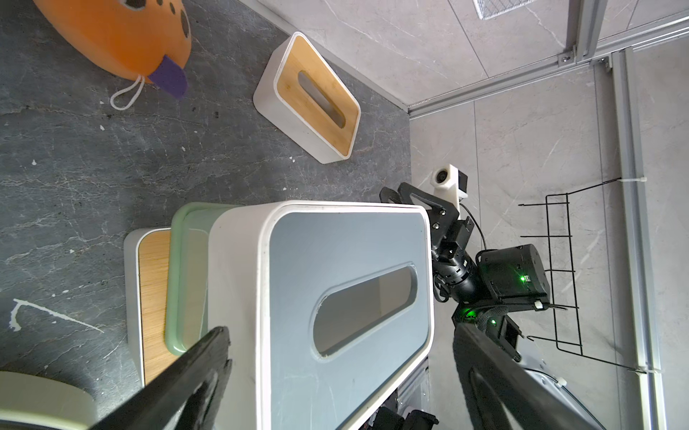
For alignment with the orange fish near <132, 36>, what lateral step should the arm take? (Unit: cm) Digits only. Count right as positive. -17.8
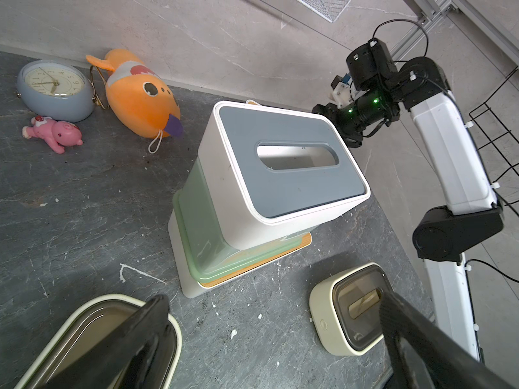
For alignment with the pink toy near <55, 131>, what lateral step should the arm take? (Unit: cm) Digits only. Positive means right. -32.7
